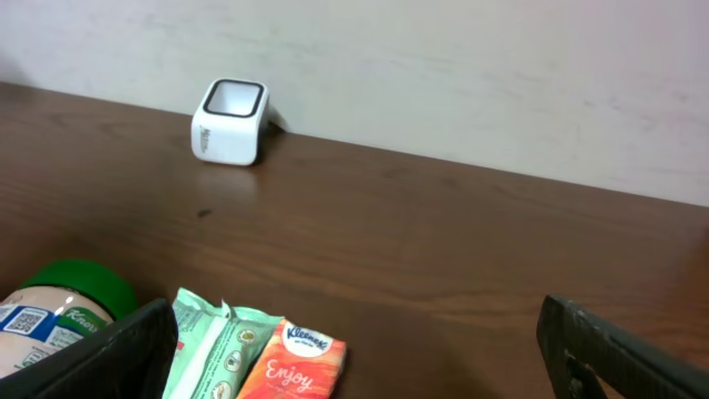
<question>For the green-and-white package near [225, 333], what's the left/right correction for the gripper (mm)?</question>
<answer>left 83 millimeters</answer>
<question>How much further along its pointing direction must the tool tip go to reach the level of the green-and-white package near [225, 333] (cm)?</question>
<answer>about 10.4 centimeters</answer>
